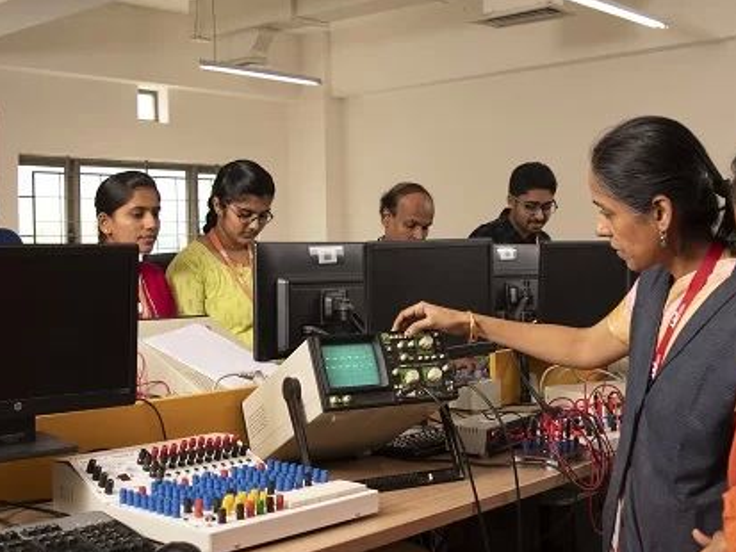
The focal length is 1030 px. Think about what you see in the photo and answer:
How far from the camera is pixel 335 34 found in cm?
887

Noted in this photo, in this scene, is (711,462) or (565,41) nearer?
(711,462)

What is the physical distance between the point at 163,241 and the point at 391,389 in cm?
690

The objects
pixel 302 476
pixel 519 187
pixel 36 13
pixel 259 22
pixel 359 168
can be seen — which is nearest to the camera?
pixel 302 476

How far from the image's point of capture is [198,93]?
847 centimetres

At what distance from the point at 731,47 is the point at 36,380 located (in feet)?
19.1

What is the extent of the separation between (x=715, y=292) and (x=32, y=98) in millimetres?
6777

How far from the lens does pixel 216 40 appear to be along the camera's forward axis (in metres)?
7.79

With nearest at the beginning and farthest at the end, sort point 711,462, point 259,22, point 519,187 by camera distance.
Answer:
point 711,462 → point 519,187 → point 259,22

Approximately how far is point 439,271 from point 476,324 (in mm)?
357

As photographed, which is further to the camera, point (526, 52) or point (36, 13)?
point (526, 52)

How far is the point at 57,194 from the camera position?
7.78 metres

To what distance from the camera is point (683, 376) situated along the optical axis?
1.42m

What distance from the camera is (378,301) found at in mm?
2417

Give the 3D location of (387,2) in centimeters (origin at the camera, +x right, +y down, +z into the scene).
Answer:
(13, -180, 669)

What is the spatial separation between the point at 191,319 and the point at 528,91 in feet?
18.2

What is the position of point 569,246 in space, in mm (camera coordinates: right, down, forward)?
(565, -83, 2865)

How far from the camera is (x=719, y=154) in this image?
21.7 feet

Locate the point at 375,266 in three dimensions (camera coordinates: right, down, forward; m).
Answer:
(0.02, -0.02, 2.41)

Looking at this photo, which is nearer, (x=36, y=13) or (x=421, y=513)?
(x=421, y=513)

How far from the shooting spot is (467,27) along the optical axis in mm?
7881

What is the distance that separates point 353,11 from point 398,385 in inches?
212

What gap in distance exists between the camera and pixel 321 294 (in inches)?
98.8
